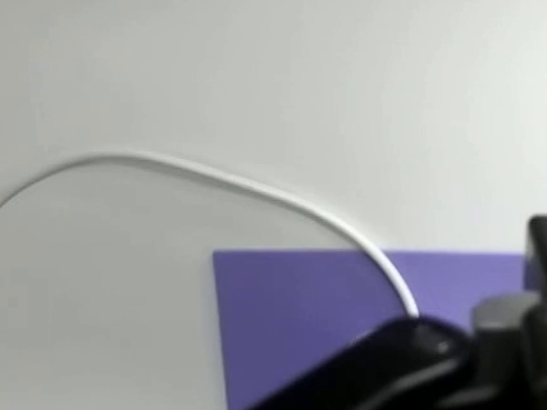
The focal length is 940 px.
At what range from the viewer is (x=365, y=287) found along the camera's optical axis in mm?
552

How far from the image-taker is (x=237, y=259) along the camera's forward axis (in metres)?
0.56

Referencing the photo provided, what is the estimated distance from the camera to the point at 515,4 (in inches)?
18.73

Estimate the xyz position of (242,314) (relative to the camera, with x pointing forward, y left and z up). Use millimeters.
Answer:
(578, 17, -66)

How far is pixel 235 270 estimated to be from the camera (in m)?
0.57

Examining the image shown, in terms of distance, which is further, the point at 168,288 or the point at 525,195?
the point at 168,288

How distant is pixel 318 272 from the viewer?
1.824 ft

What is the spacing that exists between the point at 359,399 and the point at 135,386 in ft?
1.71

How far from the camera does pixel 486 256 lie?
528 millimetres

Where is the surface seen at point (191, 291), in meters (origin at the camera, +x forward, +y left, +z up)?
(0.580, 0.047, -0.052)

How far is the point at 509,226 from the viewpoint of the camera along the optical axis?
0.52 m

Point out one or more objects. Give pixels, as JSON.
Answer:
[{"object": "white cable", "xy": [113, 159]}]

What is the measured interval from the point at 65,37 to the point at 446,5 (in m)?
0.21

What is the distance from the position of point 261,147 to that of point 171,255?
0.296 feet

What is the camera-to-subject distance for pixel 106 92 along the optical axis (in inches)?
21.50

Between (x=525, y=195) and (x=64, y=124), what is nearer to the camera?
(x=525, y=195)

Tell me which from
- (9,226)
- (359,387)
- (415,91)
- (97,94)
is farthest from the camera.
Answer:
(9,226)

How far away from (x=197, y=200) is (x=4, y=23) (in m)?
0.14
